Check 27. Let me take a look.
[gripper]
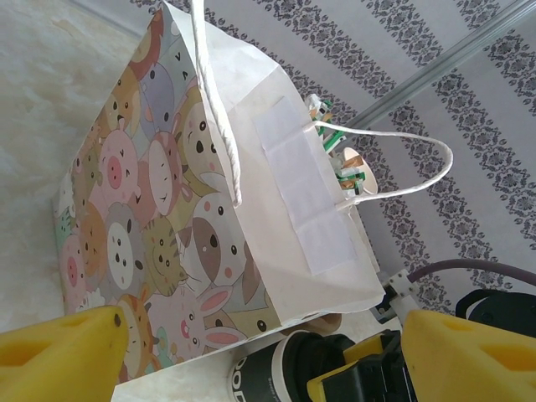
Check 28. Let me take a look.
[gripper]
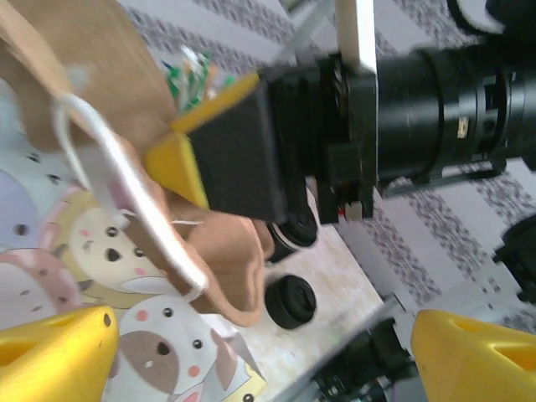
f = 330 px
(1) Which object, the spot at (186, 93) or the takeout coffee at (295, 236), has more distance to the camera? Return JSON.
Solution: {"result": "takeout coffee at (295, 236)"}
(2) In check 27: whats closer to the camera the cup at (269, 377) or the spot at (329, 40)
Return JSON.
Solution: {"result": "cup at (269, 377)"}
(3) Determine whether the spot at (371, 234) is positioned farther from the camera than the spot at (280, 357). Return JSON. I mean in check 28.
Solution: {"result": true}
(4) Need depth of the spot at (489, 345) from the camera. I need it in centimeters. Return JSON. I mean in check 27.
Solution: {"result_cm": 7.0}
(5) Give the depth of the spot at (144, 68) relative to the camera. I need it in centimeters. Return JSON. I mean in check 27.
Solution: {"result_cm": 22.5}
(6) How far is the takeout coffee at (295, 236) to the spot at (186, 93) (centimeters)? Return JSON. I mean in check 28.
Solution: {"result_cm": 26.9}
